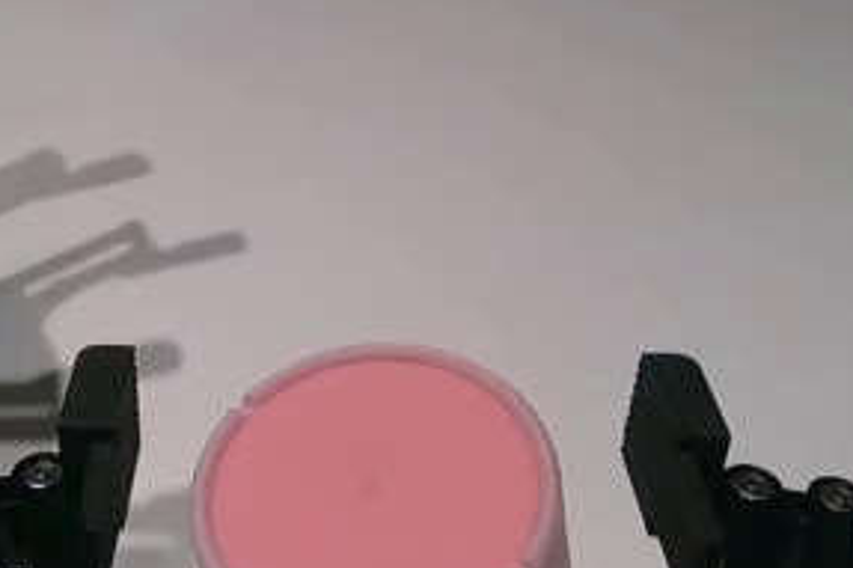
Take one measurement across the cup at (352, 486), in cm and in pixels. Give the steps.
Real size ≈ 5.2 cm
Edge pixels: (194, 488), (559, 485)
Apparent size = sqrt((559 - 194)^2 + (488 - 485)^2) = 365 px
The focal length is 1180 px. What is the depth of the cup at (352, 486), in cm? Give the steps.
Distance = focal length * real size / apparent size = 1180 * 5.2 / 365 = 16.8 cm
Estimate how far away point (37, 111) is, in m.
0.389
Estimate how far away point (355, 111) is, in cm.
36.7
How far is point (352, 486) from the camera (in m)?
0.165
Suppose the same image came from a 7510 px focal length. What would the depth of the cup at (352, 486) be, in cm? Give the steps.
Distance = focal length * real size / apparent size = 7510 * 5.2 / 365 = 107.0 cm
